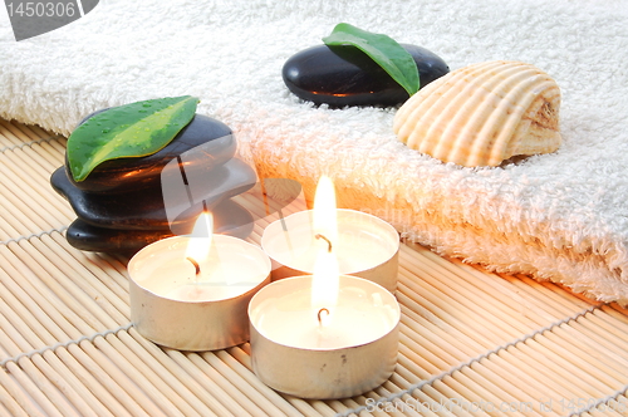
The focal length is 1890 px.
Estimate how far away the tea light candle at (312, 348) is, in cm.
53.2
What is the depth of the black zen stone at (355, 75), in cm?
62.7
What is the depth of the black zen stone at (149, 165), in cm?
57.5
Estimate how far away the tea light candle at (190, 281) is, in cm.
54.8
